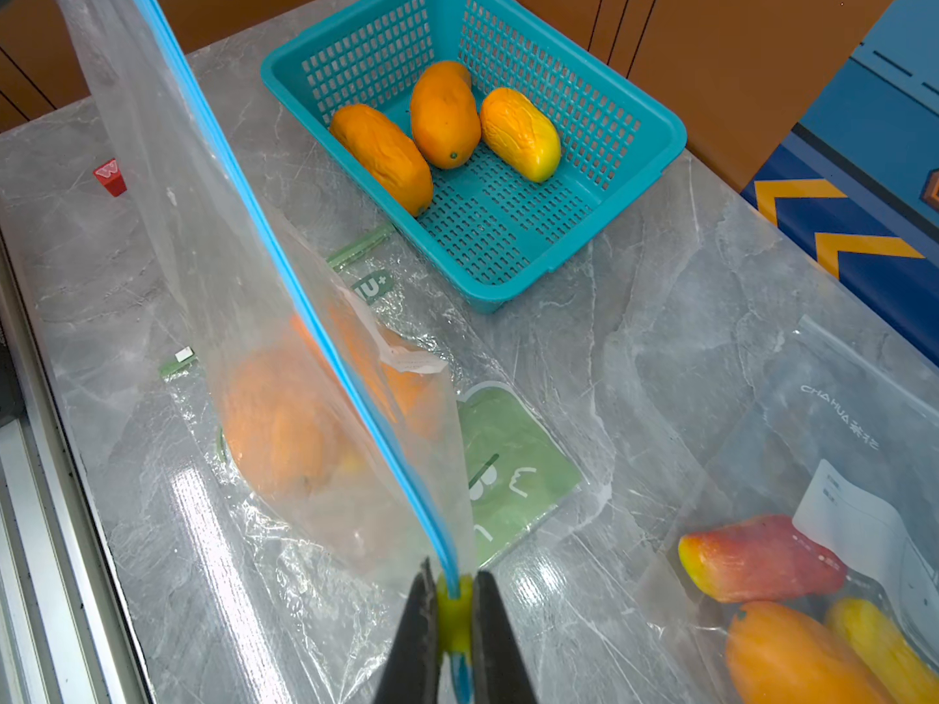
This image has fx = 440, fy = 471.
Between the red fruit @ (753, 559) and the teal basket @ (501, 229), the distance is 35.3 centimetres.
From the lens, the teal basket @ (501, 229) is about 48.1 centimetres away.
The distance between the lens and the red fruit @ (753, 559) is 31.9 centimetres.
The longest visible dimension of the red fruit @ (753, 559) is 10.3 centimetres.
